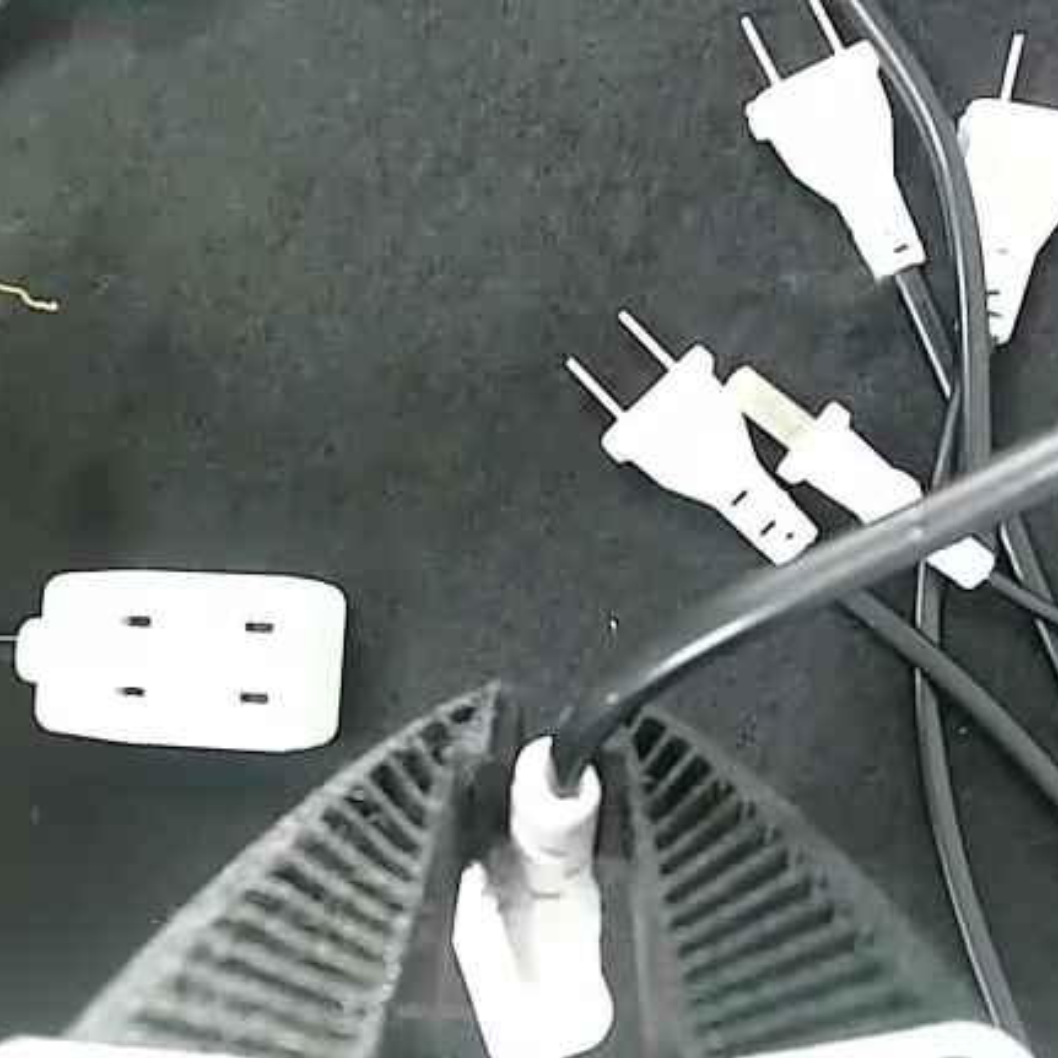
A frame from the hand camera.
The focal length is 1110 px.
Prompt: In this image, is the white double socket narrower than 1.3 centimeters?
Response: No.

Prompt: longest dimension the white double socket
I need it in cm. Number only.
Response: 5.5

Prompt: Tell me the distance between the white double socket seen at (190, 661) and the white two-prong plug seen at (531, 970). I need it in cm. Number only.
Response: 8.8

